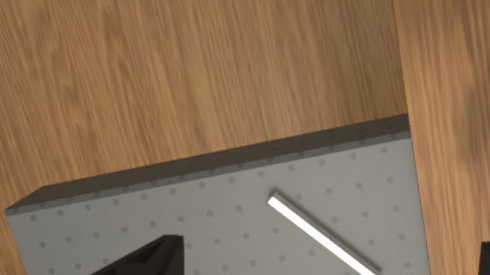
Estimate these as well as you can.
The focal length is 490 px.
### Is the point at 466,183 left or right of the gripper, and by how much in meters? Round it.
Right by 0.05 m.

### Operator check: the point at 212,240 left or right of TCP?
Left.

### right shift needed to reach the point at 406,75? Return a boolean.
True

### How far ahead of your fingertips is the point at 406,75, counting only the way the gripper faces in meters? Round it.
~0.04 m.

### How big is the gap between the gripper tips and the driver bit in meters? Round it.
~0.04 m.

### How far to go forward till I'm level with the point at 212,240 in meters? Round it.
~0.05 m.

